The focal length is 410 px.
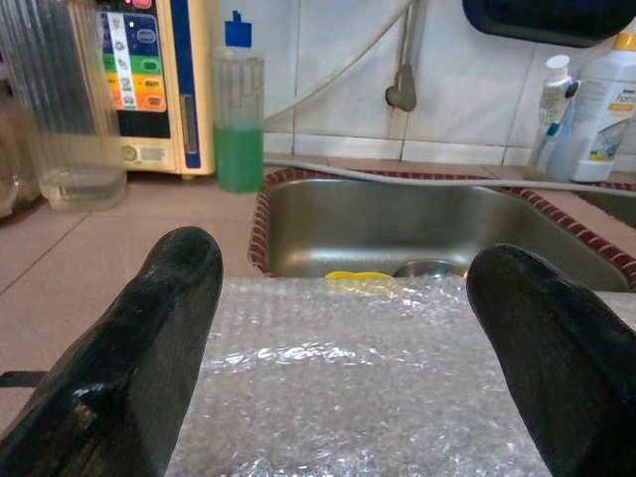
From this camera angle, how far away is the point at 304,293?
0.31 meters

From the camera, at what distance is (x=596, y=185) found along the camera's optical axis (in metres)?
0.68

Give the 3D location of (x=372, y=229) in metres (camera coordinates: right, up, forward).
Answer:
(0.087, 0.018, 0.665)

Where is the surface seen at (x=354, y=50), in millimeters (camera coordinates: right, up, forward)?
(54, 297, 623)

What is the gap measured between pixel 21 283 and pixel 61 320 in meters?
0.07

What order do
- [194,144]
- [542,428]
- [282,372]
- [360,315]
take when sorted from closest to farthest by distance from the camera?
[542,428] < [282,372] < [360,315] < [194,144]

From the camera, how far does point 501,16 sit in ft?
1.93

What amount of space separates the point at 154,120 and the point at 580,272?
0.55 m

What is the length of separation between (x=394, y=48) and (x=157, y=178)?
40.7 centimetres

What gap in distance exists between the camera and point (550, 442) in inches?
2.85

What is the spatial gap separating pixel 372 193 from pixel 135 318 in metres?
0.59

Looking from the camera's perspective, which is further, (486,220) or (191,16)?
(486,220)

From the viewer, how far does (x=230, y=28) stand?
447 millimetres

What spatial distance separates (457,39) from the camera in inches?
24.75

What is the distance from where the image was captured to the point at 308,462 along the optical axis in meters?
0.19

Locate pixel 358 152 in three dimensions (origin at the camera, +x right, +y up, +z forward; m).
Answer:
(0.067, 0.152, 0.695)

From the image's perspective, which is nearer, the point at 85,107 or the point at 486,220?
the point at 85,107

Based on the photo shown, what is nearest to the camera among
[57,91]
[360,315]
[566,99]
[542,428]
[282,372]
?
[542,428]

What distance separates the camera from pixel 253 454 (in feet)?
0.64

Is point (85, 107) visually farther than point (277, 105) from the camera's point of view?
No

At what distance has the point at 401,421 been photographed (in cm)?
21.2

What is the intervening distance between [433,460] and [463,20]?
63.9cm

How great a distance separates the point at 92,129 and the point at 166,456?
0.44m
